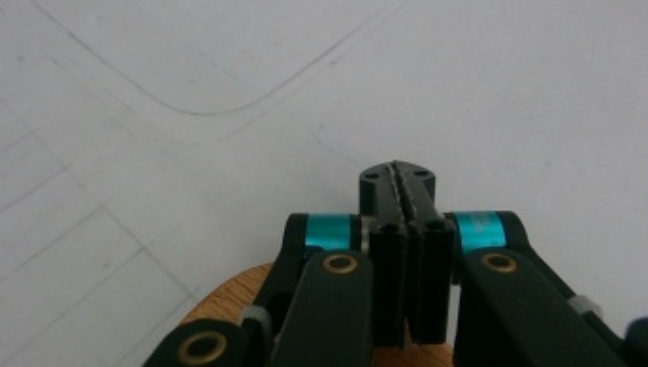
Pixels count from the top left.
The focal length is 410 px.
- In this image, which is closer: the spot at [294, 219] or the spot at [81, 96]?
- The spot at [294, 219].
- In this image, which is closer: the spot at [421, 111] or the spot at [10, 334]?
- The spot at [10, 334].
- In this image, which is closer: the spot at [624, 262] or the spot at [439, 100]?
- The spot at [624, 262].
- Estimate the distance between the camera and the spot at [183, 98]. Measure in centimeters.
- 14.1 cm.
- Quick check: how far is the spot at [439, 100] from the spot at [624, 262], in centimeters?
- 7.5 cm.
